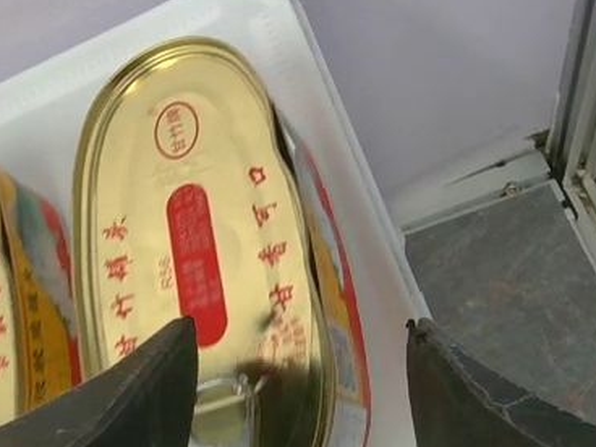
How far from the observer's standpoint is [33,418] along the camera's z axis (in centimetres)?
8.8

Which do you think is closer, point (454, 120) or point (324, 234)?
point (324, 234)

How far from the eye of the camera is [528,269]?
19.67 inches

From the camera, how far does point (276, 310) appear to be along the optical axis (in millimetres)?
161

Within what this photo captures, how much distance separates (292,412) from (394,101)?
1.035 ft

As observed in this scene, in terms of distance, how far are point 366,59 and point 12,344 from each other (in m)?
0.273

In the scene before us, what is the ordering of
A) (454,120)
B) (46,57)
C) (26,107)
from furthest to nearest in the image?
1. (454,120)
2. (46,57)
3. (26,107)

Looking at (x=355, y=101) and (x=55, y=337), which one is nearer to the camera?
(x=55, y=337)

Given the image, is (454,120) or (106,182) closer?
(106,182)

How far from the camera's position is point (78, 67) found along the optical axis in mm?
273

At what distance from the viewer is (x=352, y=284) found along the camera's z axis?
19.2cm

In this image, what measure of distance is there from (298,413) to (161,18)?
0.612 feet

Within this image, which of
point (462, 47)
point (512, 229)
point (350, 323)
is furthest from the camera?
point (512, 229)

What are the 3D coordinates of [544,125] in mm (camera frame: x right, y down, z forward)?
(206, -81, 528)

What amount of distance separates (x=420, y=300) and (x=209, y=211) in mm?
69

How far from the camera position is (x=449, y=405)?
107 millimetres

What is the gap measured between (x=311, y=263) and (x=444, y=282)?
370 millimetres

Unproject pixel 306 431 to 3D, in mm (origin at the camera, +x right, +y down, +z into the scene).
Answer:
(2, 49, 147)

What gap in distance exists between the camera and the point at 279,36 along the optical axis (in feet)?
0.806

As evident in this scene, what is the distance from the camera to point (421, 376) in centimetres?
13.0

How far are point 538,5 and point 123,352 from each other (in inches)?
13.43

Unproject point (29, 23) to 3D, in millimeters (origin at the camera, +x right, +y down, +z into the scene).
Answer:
(-121, -90, 292)

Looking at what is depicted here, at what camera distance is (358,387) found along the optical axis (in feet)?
0.545
